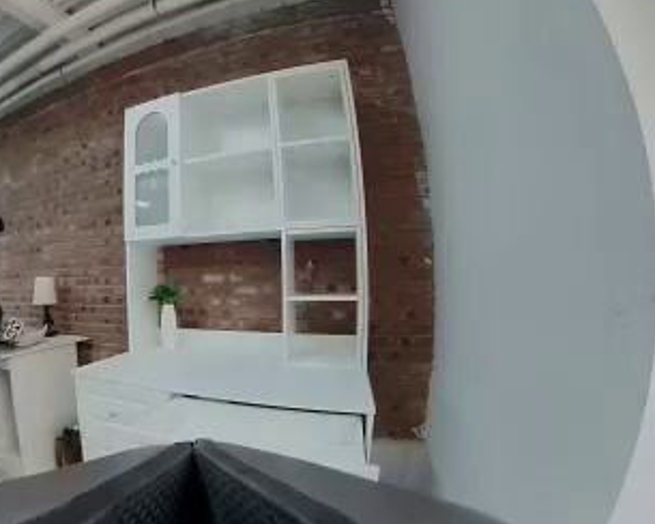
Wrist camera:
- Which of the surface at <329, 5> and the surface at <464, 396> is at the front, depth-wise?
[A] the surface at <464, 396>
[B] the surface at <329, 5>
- A
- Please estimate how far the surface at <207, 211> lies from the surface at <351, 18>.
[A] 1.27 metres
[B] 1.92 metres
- A
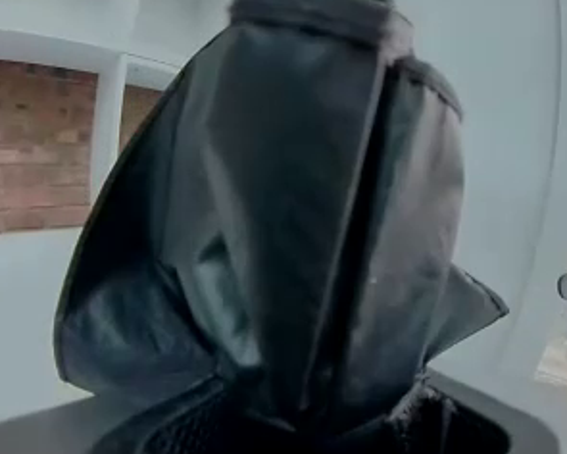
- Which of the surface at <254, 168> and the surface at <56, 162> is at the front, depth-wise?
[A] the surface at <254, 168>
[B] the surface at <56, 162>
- A
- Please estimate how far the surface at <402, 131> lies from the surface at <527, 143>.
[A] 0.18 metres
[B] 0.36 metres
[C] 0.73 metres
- C
